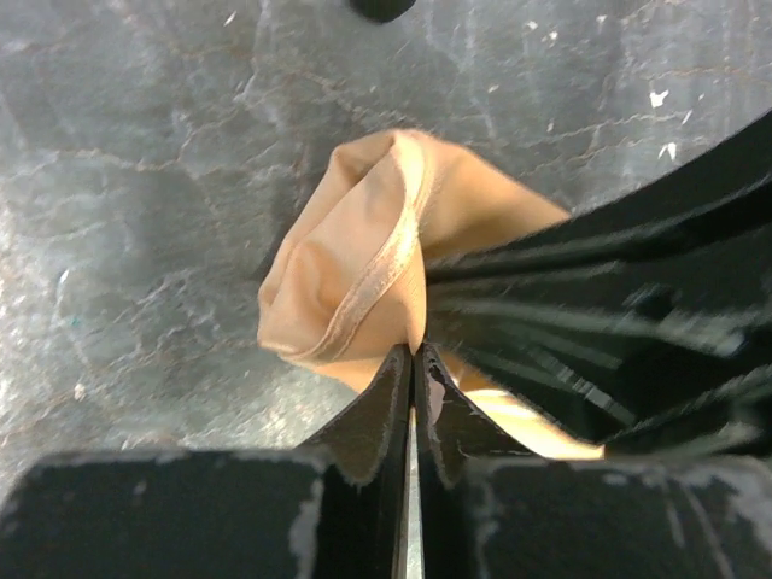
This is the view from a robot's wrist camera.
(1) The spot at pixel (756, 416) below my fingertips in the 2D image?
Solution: yes
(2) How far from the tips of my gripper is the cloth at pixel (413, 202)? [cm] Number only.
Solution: 4.4
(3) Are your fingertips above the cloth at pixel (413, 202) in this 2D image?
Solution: no
